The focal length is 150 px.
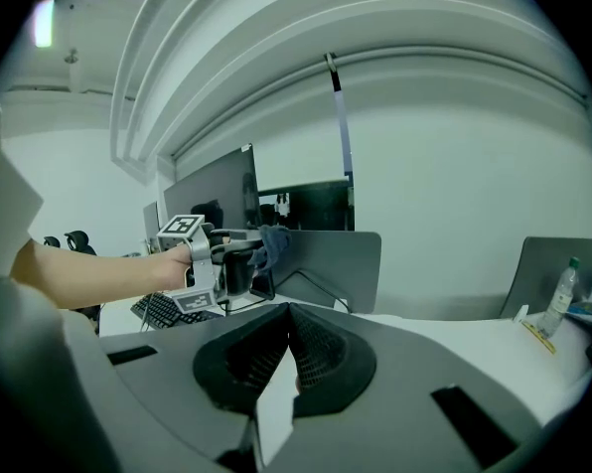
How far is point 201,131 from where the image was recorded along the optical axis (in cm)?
95.1

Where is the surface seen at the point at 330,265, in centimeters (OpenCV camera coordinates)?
(9.5, 8.1, 40.7)

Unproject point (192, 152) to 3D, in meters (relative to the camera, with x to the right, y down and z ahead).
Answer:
(-0.975, -0.791, 1.121)

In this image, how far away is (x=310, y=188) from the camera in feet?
2.244

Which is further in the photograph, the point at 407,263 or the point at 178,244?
the point at 407,263

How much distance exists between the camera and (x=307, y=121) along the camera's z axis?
0.606m

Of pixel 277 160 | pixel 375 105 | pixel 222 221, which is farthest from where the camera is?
pixel 277 160

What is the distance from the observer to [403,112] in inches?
16.18

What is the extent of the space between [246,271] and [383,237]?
0.557 m

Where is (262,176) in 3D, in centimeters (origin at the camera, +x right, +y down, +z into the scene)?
(-18.6, -33.8, 79.4)

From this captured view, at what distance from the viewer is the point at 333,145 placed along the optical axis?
0.586 meters

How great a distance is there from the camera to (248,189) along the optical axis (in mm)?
305

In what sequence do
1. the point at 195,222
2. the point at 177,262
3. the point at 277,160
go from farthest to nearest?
the point at 277,160, the point at 195,222, the point at 177,262

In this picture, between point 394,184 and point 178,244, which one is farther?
point 394,184

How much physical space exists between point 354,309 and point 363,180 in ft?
1.581

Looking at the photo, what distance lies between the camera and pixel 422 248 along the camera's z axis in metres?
0.503

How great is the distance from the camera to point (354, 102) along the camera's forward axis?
489 millimetres

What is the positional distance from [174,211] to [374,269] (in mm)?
774

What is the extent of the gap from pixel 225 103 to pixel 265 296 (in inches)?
45.52

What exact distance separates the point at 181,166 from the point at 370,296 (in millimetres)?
1921

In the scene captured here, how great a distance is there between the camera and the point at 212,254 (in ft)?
0.696

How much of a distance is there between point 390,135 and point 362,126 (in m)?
0.122

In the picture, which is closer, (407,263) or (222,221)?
(222,221)
